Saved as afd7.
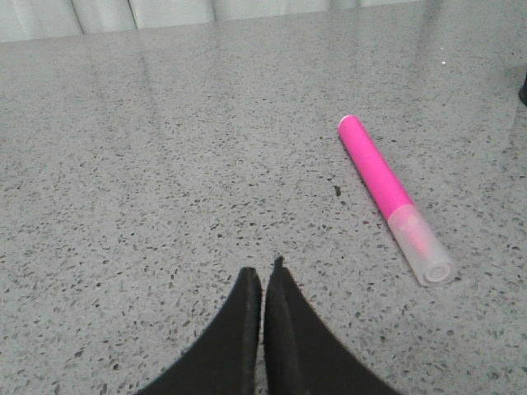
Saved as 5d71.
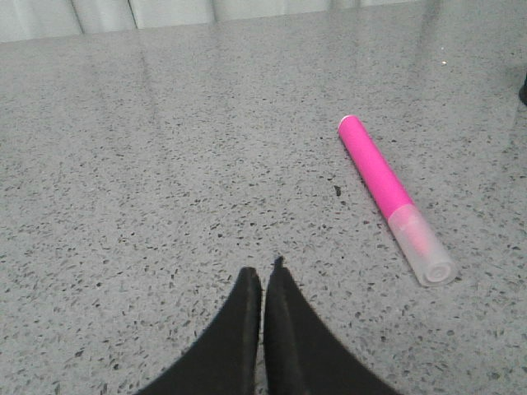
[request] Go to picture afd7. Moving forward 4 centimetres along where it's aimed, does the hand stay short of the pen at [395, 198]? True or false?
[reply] true
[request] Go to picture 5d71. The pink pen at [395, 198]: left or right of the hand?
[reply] right
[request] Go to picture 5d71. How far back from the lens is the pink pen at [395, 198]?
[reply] about 19.3 centimetres
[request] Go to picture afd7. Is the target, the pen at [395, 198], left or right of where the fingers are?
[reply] right
